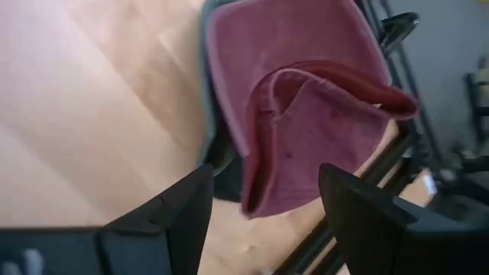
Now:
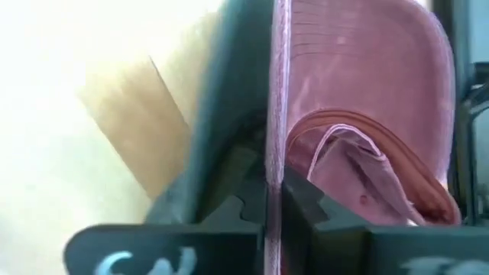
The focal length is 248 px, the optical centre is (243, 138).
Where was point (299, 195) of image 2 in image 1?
on the gripper
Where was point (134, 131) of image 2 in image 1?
[158, 92]
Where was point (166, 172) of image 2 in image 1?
[183, 119]
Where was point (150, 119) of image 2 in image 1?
[167, 83]
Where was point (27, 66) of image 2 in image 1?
[89, 57]
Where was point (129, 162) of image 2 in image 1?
[158, 114]
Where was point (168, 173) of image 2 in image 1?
[184, 120]
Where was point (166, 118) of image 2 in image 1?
[177, 81]
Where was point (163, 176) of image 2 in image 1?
[182, 123]
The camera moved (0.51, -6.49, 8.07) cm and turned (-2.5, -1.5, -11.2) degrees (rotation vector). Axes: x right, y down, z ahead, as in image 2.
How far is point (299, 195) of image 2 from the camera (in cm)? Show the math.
In image 1: it moves with the camera, so can't triangulate
Estimated depth ≈ 7.4 cm
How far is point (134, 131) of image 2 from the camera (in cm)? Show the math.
In image 1: (158, 92)
Lens distortion: small
With the camera's turn undone = (158, 92) rotated by (2.5, 1.5, 11.2) degrees = (176, 66)
Parallax in y = 66 − 131 = -65 px
Pixels from centre = 66 − 138 = -72 px
Depth = (focal length × move down − pixels from centre × move ahead) ÷ parallax = (248 × (-6.49) − (-72) × 8.07) ÷ (-65) = (-1609.52 − (-581.04)) ÷ (-65) = -1028.48 ÷ (-65) = 15.8 cm
